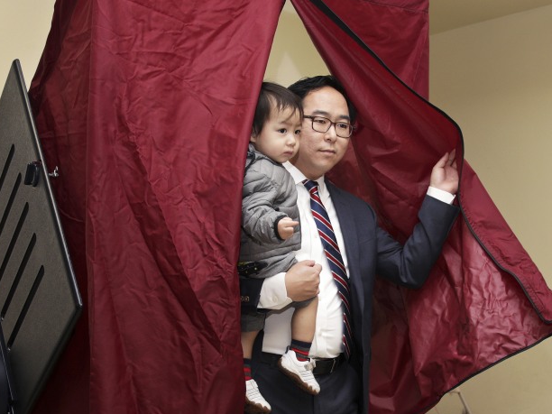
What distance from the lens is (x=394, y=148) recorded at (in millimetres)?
2125

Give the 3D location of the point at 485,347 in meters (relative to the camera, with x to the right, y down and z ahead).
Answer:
(0.56, 0.38, 2.02)

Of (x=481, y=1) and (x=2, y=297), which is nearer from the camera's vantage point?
(x=2, y=297)

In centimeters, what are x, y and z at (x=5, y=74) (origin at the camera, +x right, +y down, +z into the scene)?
(-103, -51, 285)

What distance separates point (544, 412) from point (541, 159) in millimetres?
1621

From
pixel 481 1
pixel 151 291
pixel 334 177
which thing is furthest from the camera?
pixel 481 1

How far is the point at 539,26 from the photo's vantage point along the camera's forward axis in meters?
4.96

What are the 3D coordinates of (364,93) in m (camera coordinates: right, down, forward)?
(0.24, -0.31, 2.03)

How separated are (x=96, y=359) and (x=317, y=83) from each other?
99cm

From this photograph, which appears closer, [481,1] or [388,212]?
[388,212]

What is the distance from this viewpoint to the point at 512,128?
5052 millimetres

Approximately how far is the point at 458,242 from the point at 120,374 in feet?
3.40

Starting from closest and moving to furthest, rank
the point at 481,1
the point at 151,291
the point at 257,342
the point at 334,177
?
the point at 151,291 < the point at 257,342 < the point at 334,177 < the point at 481,1

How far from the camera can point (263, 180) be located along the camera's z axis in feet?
5.89

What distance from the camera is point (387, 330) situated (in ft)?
7.47

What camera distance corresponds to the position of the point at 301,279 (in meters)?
1.78

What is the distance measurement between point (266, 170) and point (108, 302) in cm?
52

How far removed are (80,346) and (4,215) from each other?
367mm

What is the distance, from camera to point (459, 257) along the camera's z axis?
211 cm

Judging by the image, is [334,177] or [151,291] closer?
[151,291]

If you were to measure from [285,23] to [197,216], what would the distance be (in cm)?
309

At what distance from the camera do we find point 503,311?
2.01m

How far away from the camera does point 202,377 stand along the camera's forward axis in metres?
1.61
